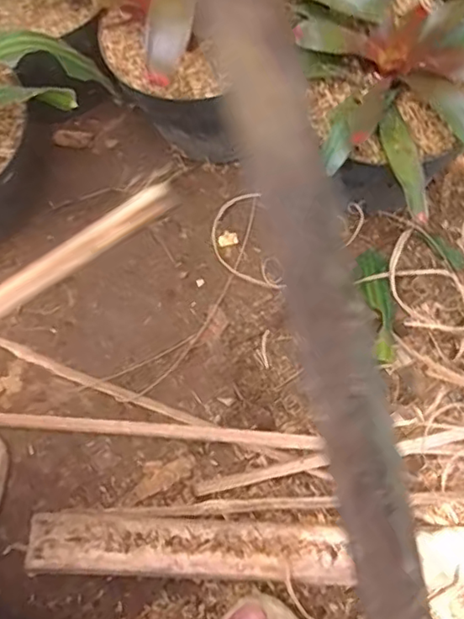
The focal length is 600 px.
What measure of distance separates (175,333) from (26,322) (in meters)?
0.170

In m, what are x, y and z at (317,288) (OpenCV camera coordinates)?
(0.026, -0.007, 0.180)

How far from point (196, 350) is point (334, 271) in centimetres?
49.2

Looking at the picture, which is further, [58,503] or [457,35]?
[58,503]

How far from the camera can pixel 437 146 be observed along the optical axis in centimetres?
55.7

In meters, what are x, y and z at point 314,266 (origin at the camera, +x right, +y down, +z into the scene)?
(0.025, -0.013, 0.179)

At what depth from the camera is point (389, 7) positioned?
0.563 metres

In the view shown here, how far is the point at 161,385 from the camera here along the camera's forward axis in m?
0.655

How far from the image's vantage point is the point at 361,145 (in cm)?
55.6

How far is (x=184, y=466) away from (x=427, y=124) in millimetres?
418

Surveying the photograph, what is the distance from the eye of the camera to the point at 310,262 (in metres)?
0.177

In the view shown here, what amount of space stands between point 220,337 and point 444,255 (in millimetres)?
273

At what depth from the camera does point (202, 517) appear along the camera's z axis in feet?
1.916

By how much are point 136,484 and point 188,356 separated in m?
0.142

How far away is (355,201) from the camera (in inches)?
25.37

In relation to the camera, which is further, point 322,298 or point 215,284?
point 215,284

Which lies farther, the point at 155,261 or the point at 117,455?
the point at 155,261

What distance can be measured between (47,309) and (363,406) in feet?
1.865

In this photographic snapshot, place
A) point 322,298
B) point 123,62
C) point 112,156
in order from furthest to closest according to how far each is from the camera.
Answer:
1. point 112,156
2. point 123,62
3. point 322,298

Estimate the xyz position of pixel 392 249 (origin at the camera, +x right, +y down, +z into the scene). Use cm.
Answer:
(18.3, -6.8, 66.8)

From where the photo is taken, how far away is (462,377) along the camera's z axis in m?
0.601

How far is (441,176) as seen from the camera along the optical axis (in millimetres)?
713

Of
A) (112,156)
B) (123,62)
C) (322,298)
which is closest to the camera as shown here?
(322,298)
